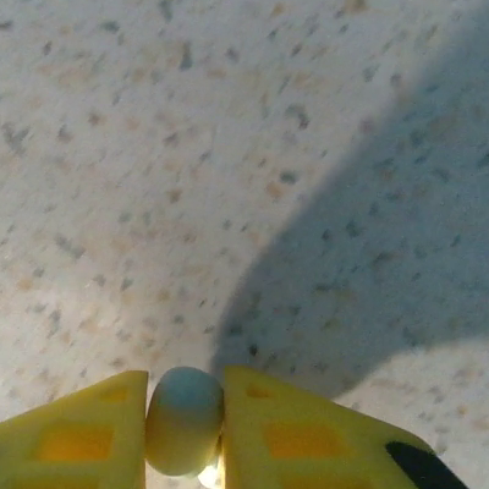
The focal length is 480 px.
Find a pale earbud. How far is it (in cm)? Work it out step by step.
Location: (185, 421)
Opposite edges: (175, 475), (193, 368)
Apparent span = √((193 - 175)² + (475 - 368)²) = 109 px
Actual span ≈ 1.9 cm
Distance from the camera = focal length · actual span / apparent span = 480 · 1.9 / 109 = 8.4 cm
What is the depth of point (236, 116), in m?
0.08
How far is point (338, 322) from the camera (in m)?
0.09
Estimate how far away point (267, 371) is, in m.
0.10
